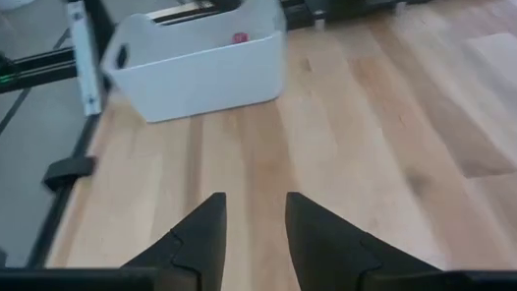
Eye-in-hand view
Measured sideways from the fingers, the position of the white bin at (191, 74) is 0.048 m to the left.
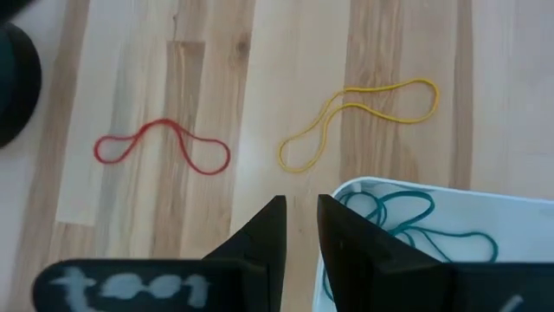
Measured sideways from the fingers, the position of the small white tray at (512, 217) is 0.172 m to the right.
